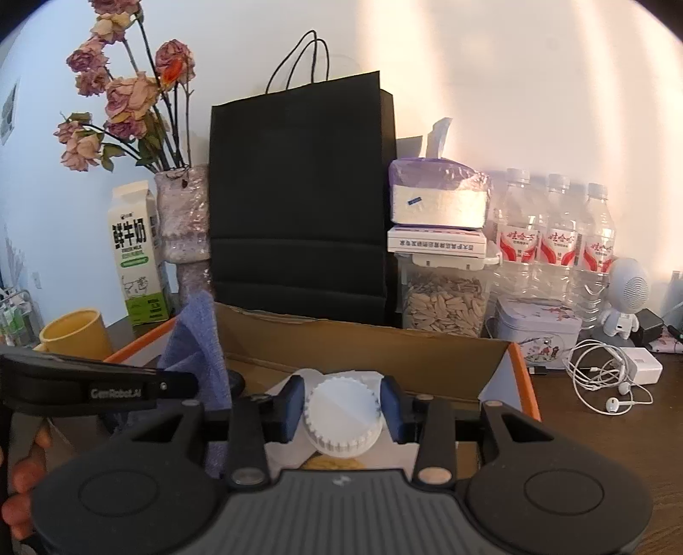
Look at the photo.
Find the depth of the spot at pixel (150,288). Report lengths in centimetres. About 44.8 cm
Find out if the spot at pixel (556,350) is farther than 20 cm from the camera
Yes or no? Yes
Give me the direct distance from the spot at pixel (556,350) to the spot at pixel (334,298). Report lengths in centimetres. About 28.2 cm
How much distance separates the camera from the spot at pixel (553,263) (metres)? About 0.352 m
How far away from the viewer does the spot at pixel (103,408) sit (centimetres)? About 10.7 cm
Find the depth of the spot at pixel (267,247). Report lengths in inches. About 15.9 in
